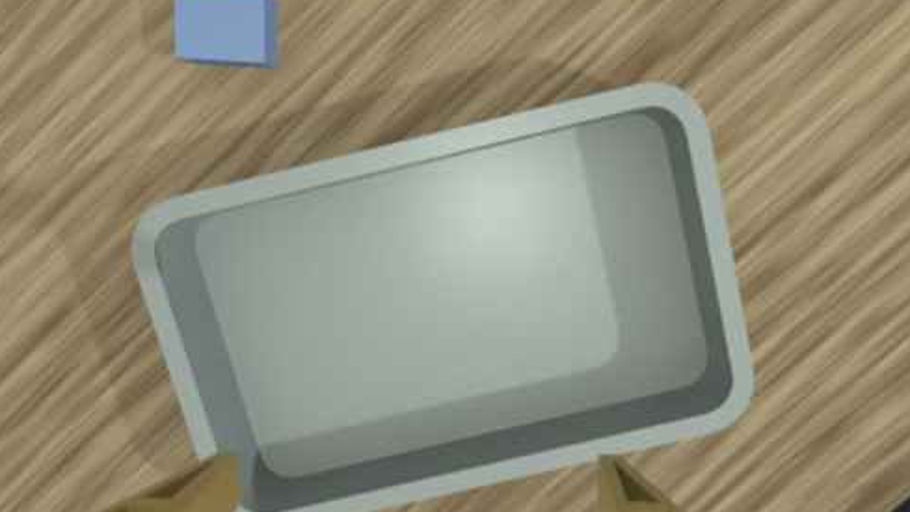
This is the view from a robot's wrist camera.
Determine, in the wrist camera frame, whether the TCP must shift up or down to point straight at the block at column 226, row 26.
Up in the wrist-cam view.
Operator question: is the block at column 226, row 26 to the gripper's left in this view? (Y/N)
Y
Give the horizontal offset in the image from the fingertips to the point at column 588, row 196. [millimeters]
Should be 50 mm right.
Find how much the tray at column 453, row 308 is above or below the end effector axis, per the wrist camera. [millimeters]
About 6 mm up.
What lateral offset do the fingertips have to make up to be aligned with the point at column 561, row 462? [millimeters]
Something like 38 mm right.
Based on the wrist camera, what up or down move of the end effector aligns it with the point at column 588, row 196? [millimeters]
Nudge it 52 mm up.
